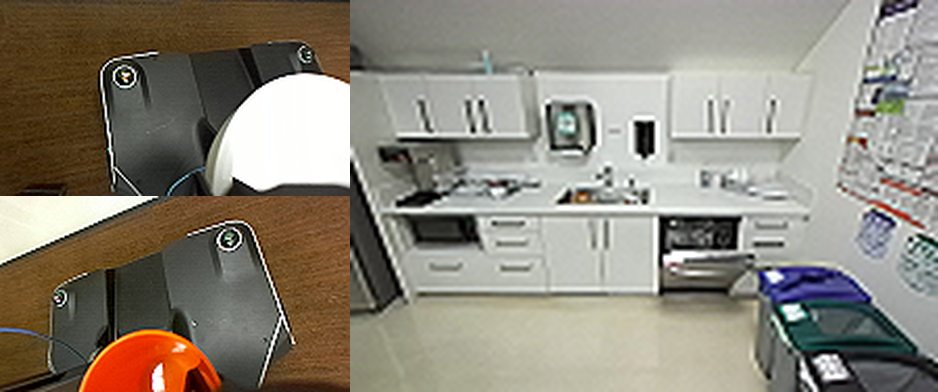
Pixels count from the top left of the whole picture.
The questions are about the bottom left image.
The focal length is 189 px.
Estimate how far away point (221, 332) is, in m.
0.408
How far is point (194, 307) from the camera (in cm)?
44.2
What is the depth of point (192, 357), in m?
0.114
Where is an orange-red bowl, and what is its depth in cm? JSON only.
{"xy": [140, 363], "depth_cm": 13.4}
